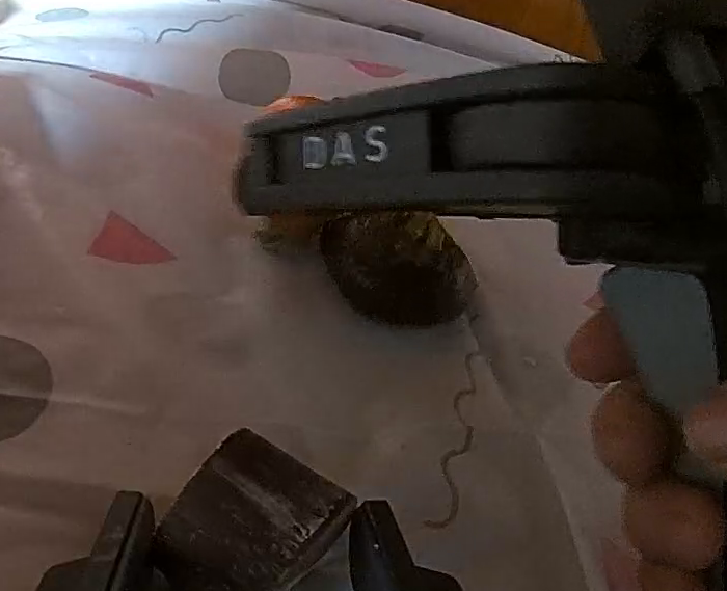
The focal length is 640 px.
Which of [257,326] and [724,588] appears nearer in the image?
[724,588]

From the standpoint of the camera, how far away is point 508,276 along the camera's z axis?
0.228 metres

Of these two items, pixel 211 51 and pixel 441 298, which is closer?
pixel 441 298

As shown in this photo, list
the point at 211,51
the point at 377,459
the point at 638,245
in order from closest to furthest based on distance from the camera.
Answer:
1. the point at 638,245
2. the point at 377,459
3. the point at 211,51

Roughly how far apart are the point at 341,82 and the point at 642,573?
0.224 meters

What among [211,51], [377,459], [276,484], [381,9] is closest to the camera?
[276,484]

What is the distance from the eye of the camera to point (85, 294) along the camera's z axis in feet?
0.493

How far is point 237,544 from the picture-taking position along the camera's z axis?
0.310ft

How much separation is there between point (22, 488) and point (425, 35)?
1.237ft

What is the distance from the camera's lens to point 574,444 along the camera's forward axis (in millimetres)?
173

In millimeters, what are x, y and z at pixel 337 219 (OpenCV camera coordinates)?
(-8, -23, 191)

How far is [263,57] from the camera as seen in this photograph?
259 millimetres

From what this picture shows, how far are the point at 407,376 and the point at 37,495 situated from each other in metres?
0.099

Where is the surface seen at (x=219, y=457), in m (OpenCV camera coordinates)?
(-0.024, 0.027, 0.103)

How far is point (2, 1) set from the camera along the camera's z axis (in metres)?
0.296

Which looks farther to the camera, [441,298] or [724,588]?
[441,298]

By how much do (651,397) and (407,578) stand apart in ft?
0.178

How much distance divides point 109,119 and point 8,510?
0.494 ft

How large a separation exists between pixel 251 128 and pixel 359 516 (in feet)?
0.241

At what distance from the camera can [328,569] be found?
117 millimetres

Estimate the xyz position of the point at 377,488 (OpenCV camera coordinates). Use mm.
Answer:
(4, 43, 138)

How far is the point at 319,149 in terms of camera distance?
0.104 metres

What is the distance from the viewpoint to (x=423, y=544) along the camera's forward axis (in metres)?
0.131
